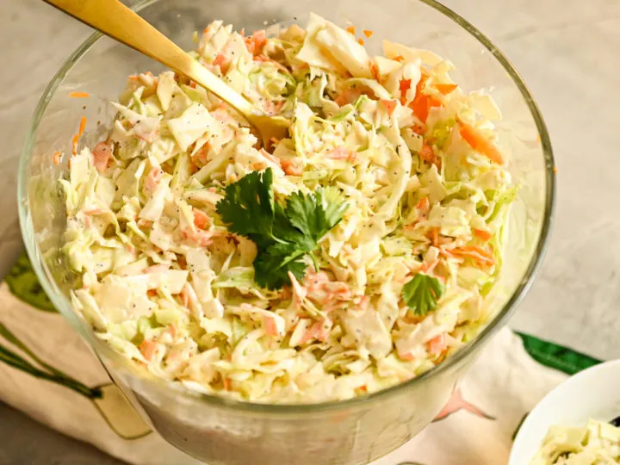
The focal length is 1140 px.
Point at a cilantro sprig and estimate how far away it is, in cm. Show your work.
Location: (280, 225)
Opposite edges: (220, 201), (319, 240)
Size in the image = sqrt((319 - 220)^2 + (240 - 201)^2) = 106 px
Actual size ≈ 4.1 cm
Distance from the camera = focal length * actual size / size in the image = 1140 * 4.1 / 106 = 44.1 cm
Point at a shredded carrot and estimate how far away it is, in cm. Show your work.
Location: (480, 142)
Opposite edges: (456, 120), (502, 163)
Size in the image = sqrt((502 - 456)^2 + (163 - 120)^2) = 63 px
Actual size ≈ 2.6 cm
Distance from the camera = focal length * actual size / size in the image = 1140 * 2.6 / 63 = 47.0 cm
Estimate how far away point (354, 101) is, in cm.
49.5
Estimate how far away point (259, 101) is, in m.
0.496
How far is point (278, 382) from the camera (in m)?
0.423
